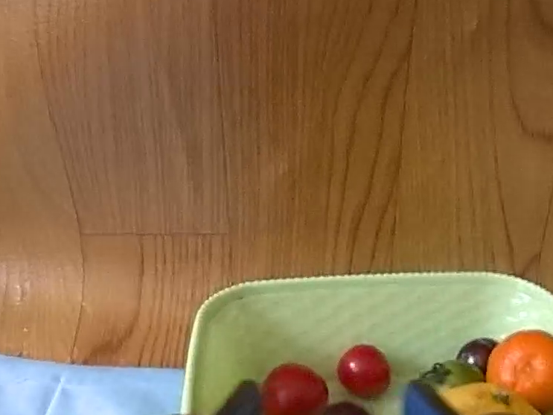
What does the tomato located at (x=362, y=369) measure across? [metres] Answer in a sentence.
The width of the tomato located at (x=362, y=369) is 0.027 metres.

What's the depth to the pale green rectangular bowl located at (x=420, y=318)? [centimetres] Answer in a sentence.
Measured from the camera, the pale green rectangular bowl located at (x=420, y=318) is 27.8 centimetres away.

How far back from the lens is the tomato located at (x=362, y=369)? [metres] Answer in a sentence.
The estimated depth of the tomato located at (x=362, y=369) from the camera is 0.255 metres.

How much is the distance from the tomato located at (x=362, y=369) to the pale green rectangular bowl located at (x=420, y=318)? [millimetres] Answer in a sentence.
From the tomato located at (x=362, y=369) to the pale green rectangular bowl located at (x=420, y=318) it is 43 millimetres.

